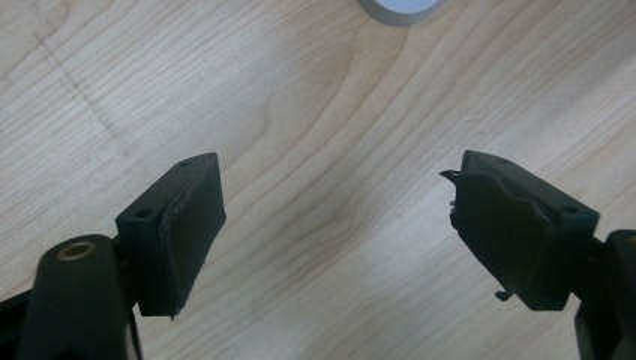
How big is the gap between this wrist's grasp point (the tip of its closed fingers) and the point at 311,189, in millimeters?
54

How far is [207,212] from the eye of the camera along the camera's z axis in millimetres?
95

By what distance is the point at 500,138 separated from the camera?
165mm

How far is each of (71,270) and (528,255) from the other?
99mm

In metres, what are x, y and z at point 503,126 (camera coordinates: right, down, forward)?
(0.095, -0.027, 0.166)

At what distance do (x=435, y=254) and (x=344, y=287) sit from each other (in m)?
0.048

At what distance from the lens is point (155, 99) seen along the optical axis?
0.517 feet

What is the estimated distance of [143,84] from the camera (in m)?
0.157

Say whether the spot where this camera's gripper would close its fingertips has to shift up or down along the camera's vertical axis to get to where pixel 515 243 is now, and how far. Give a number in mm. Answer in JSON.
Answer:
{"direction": "down", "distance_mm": 21}

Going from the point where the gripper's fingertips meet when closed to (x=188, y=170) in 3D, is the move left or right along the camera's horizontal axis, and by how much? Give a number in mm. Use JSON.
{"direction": "left", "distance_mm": 42}

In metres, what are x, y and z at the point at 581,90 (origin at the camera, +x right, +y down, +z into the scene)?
(0.137, -0.047, 0.168)

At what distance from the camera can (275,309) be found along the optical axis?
15.7 cm

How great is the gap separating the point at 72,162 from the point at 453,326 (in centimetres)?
20.2

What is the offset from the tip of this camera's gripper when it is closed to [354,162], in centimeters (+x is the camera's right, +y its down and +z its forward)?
(1.3, -0.4, 5.4)

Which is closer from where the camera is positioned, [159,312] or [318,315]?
[159,312]

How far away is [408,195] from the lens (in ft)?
0.531

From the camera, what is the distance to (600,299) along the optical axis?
6.5 cm

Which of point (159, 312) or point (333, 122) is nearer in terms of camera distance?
point (159, 312)

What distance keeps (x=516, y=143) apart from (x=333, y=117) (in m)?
0.095

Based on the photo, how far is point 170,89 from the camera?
158 mm

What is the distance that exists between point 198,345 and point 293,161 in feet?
0.326

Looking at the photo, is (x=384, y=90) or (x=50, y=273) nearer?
(x=50, y=273)

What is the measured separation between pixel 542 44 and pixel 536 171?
67mm

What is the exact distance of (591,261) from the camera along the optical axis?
68 mm

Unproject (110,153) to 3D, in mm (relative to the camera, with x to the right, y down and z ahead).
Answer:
(-100, -13, 156)
